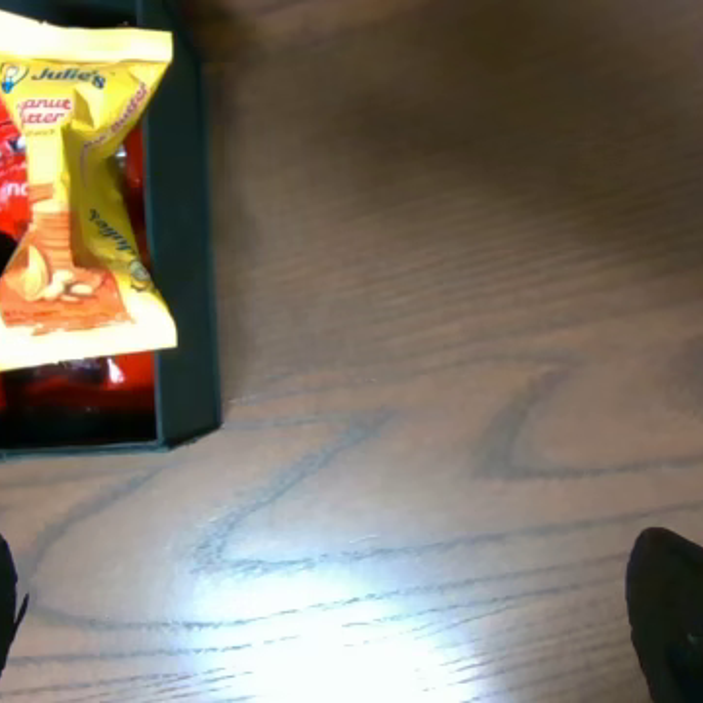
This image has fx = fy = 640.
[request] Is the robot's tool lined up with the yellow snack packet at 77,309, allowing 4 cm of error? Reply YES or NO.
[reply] NO.
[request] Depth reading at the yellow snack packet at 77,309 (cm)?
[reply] 20.7
